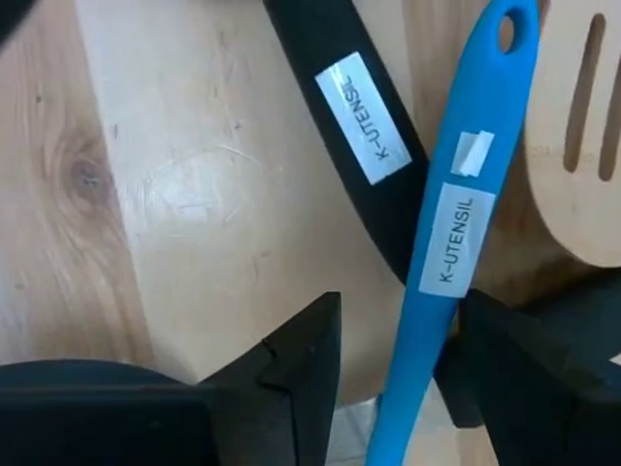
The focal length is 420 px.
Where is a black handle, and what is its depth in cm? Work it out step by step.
Position in the image: (362, 123)
Endpoints: (326, 144), (404, 109)
Span in pixels = sqrt((404 - 326)^2 + (144 - 109)^2) = 85 px
Physical span ≈ 2.1 cm
Distance from the camera = focal length * physical span / span in pixels = 420 * 2.1 / 85 = 10.4 cm
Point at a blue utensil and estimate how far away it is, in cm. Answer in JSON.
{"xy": [453, 221], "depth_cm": 9.4}
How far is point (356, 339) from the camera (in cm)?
13.1
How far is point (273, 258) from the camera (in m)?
0.125
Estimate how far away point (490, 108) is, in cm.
8.8
